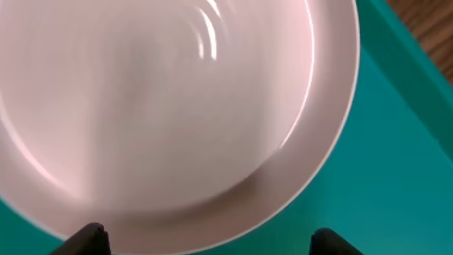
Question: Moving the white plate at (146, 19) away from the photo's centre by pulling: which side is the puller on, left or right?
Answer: left

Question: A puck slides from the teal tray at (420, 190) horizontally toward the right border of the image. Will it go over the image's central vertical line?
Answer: no

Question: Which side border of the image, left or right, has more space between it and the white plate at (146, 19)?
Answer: right

